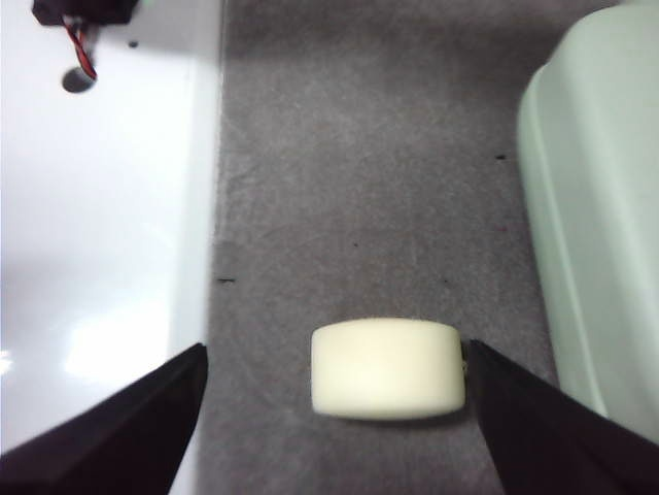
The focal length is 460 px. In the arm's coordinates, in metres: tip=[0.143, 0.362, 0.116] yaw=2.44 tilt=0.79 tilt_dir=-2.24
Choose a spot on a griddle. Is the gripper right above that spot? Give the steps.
Griddle: at (602, 206)
Spot straight below the gripper: (343, 385)
Gap right in the image ≈ 0.082 m
Gap up in the image ≈ 0.048 m
Image right, in the arm's axes = (cos(yaw), sin(yaw)) = (cos(2.44), sin(2.44)) = (-0.764, 0.645)
Image up, in the arm's axes = (-sin(yaw), cos(yaw)) = (-0.645, -0.764)
Move = gap right × image right + gap up × image up = 0.082 × (-0.764, 0.645) + 0.048 × (-0.645, -0.764) = (-0.094, 0.016) m
Goal = tip + move = (0.143, 0.362) + (-0.094, 0.016) = (0.049, 0.378) m
Length of the move = √((-0.094)² + 0.016²) = 0.095 m
Lined up (within 0.02 m)? 0.095 ≥ 0.02, so no
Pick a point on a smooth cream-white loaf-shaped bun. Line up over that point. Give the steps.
Smooth cream-white loaf-shaped bun: at (386, 367)
Spot straight below the gripper: (343, 385)
Gap right in the image ≈ 0.017 m
Gap up in the image ≈ 0.006 m
Image right, in the arm's axes = (cos(yaw), sin(yaw)) = (cos(2.44), sin(2.44)) = (-0.764, 0.645)
Image up, in the arm's axes = (-sin(yaw), cos(yaw)) = (-0.645, -0.764)
Move = gap right × image right + gap up × image up = 0.017 × (-0.764, 0.645) + 0.006 × (-0.645, -0.764) = (-0.017, 0.006) m
Goal = tip + move = (0.143, 0.362) + (-0.017, 0.006) = (0.126, 0.368) m
Length of the move = √((-0.017)² + 0.006²) = 0.018 m
Lined up already (within 0.02 m)? 0.018 < 0.02, so yes
